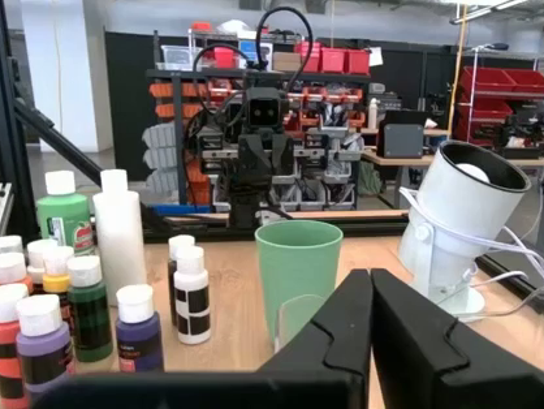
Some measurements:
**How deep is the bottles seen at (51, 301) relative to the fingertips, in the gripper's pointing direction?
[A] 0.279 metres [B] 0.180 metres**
[B] 0.180 metres

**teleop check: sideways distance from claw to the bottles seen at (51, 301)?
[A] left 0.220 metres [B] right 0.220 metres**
[A] left 0.220 metres

